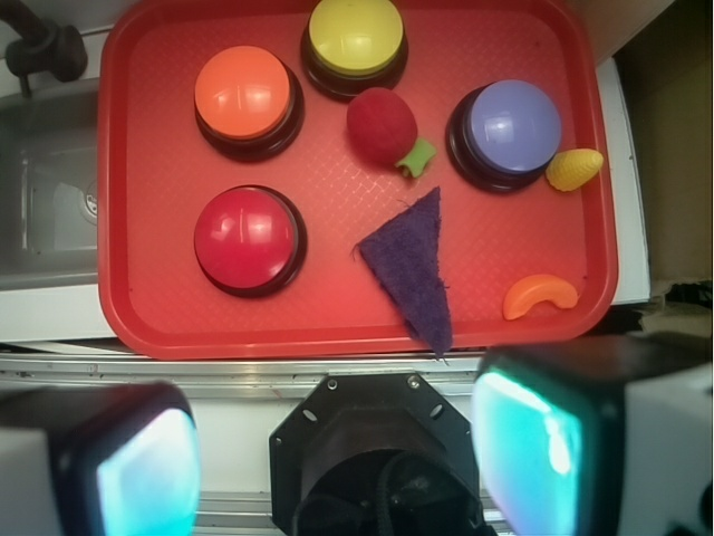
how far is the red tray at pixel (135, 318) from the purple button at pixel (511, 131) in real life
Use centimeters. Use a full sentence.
A string stretched from the purple button at pixel (511, 131) to the red tray at pixel (135, 318) would measure 32.0 cm.

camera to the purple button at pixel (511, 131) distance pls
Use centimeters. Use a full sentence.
Looking through the camera, the purple button at pixel (511, 131) is about 26.2 cm away.

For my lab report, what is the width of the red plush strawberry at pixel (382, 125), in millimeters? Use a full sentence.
The real width of the red plush strawberry at pixel (382, 125) is roughly 45 mm.

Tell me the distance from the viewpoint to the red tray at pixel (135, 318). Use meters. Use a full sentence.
Along the camera's viewing axis, the red tray at pixel (135, 318) is 0.286 m out.

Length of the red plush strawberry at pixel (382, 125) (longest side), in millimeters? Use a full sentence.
Measured end to end, the red plush strawberry at pixel (382, 125) is approximately 72 mm.

